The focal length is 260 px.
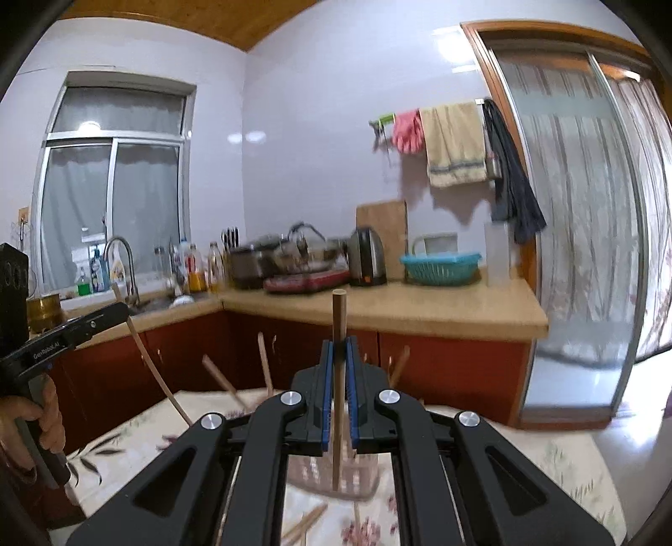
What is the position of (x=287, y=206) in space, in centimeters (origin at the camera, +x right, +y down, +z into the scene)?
(-30.8, -47.0, 149.9)

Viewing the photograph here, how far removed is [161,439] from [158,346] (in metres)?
0.498

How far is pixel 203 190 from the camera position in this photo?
1.476 meters

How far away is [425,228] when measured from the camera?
3.497ft

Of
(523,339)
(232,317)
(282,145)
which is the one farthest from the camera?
(282,145)

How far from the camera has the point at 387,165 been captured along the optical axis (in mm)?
1106

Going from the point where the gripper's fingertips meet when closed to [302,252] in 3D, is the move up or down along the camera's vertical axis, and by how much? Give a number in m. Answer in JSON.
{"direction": "up", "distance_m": 0.141}

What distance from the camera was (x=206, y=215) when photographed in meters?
1.513

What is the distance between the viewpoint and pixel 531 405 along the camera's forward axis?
39.39 inches

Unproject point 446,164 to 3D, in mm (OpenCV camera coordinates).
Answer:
(430, -477, 887)

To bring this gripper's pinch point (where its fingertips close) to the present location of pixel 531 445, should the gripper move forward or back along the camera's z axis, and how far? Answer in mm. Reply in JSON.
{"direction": "forward", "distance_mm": 161}

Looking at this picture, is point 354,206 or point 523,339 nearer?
point 523,339

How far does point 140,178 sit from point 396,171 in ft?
5.263

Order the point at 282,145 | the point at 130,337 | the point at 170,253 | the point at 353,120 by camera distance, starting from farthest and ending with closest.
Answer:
the point at 282,145, the point at 170,253, the point at 353,120, the point at 130,337

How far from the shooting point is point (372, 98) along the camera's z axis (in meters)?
1.064

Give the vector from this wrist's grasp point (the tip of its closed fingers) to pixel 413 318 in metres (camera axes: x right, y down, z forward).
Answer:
(0.167, 0.043, 0.428)

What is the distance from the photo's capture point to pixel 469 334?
0.486 meters

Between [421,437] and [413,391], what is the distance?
0.618 metres

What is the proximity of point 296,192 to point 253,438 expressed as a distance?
151.8cm

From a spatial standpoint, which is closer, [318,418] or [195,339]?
[318,418]

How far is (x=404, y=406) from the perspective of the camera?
0.073 metres

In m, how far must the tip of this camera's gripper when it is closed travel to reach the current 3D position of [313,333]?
0.644

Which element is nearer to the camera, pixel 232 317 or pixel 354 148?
pixel 232 317

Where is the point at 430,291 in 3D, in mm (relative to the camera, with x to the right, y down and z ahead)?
(298, 26, 799)

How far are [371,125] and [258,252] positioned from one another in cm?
80.5

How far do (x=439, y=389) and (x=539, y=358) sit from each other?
3.041 feet

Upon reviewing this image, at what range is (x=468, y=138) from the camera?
0.803 metres
